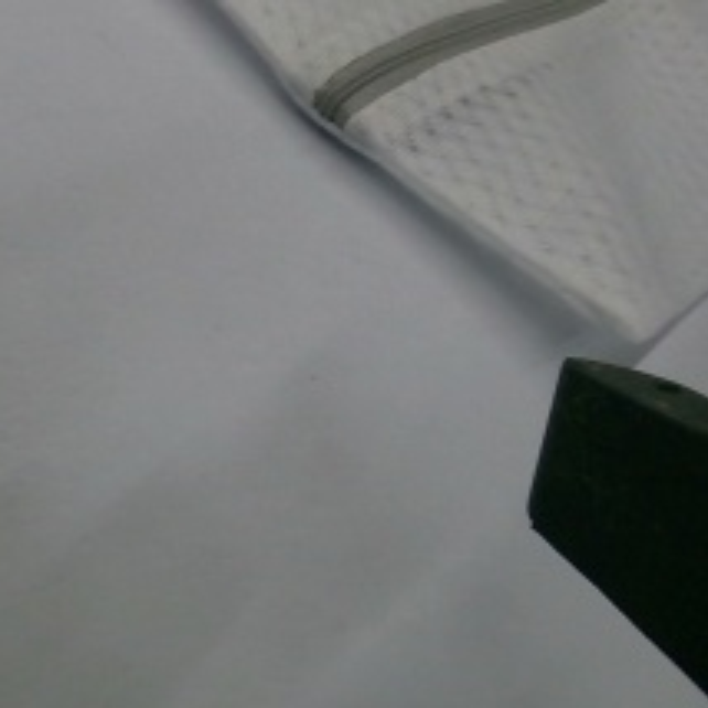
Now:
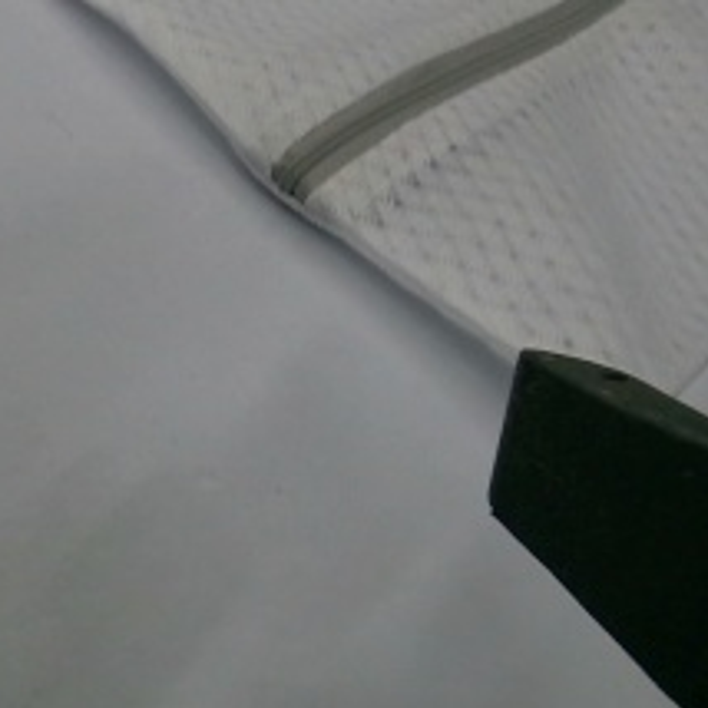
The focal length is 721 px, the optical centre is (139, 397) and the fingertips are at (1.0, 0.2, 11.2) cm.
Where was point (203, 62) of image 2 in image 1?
out of view
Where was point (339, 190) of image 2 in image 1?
[377, 115]
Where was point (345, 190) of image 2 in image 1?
[383, 116]
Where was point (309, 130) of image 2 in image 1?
[351, 61]
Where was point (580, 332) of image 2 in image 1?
[598, 250]
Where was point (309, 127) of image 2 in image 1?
[351, 58]
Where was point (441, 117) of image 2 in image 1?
[473, 61]
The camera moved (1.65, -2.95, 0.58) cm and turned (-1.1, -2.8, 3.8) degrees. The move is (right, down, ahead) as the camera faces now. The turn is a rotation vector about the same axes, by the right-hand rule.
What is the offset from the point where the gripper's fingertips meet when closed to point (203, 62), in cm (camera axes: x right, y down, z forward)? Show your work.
In image 1: out of view, so can't triangulate
Depth ≈ 19.0 cm
Right of the camera = (x − centre x) × depth / focal length = (203 − 139) × 19.0 / 721 = 1.7 cm
Down from the camera = (y − centre y) × depth / focal length = (62 − 397) × 19.0 / 721 = -8.8 cm
From the fingertips = (right, down, depth) − fingertips = (1.7, -8.8, 19.0) − (1.0, 0.2, 11.2) = (0.7, -9.0, 7.8) cm
Would closing now pinch that exact spot? no
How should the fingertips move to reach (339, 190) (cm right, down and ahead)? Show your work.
In image 1: (377, 115)
Lens distortion: small
With the camera's turn undone = (377, 115) rotated by (1.1, 2.8, -3.8) degrees = (398, 77)
Disparity in y = 77 − 190 = -113 px
Pixels from centre = 77 − 397 = -320 px
Depth = (focal length × move down − pixels from centre × move ahead) / disparity = (721 × (-2.95) − (-320) × 0.58) / (-113) = (-2126.95 − (-185.6)) / (-113) = -1941.35 / (-113) = 17.2 cm
Right of the camera = (x − centre x) × depth / focal length = (339 − 139) × 17.2 / 721 = 4.8 cm
Down from the camera = (y − centre y) × depth / focal length = (190 − 397) × 17.2 / 721 = -4.9 cm
From the fingertips = (right, down, depth) − fingertips = (4.8, -4.9, 17.2) − (1.0, 0.2, 11.2) = (3.8, -5.1, 6.0) cm
Would closing now pinch that exact spot? no
